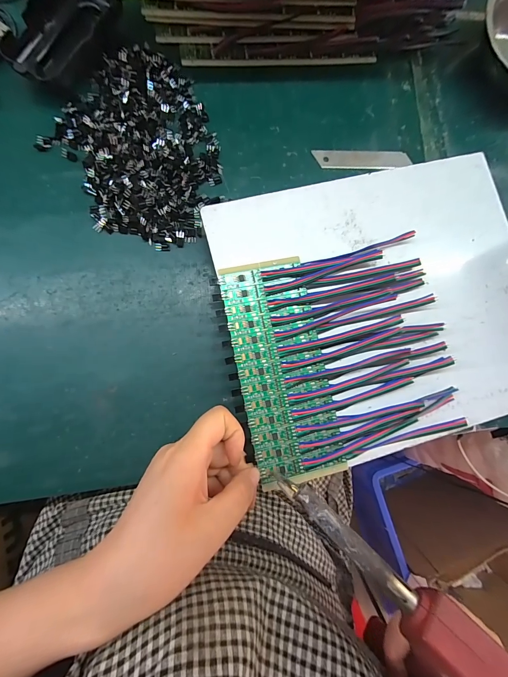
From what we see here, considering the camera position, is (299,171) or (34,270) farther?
(299,171)

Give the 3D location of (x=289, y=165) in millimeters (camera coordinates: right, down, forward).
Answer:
(34, -164, 283)

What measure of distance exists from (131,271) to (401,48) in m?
0.349

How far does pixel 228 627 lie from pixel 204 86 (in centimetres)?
40.8

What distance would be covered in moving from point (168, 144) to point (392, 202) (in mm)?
200

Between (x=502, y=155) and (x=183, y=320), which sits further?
(x=502, y=155)

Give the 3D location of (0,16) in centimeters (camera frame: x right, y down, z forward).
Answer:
(-21.6, -27.4, 25.5)

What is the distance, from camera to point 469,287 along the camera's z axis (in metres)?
0.249

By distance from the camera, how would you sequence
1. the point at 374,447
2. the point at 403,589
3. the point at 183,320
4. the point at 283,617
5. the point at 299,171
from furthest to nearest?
the point at 299,171 → the point at 183,320 → the point at 374,447 → the point at 283,617 → the point at 403,589

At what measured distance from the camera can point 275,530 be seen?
0.285 m

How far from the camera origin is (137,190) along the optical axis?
0.824 feet

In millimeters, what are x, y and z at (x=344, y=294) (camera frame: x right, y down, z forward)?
(70, -34, 233)

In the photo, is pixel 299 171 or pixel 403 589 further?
pixel 299 171

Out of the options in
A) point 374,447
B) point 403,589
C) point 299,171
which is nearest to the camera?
point 403,589

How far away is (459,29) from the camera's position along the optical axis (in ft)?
1.017

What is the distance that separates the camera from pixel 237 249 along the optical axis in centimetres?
23.4

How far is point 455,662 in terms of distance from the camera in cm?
14.5

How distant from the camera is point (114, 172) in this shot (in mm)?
251

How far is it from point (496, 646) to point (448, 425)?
0.123 meters

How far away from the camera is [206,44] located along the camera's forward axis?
0.284 meters

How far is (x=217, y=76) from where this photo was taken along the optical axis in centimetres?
28.4

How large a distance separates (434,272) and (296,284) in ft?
0.386

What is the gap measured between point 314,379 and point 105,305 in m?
0.181
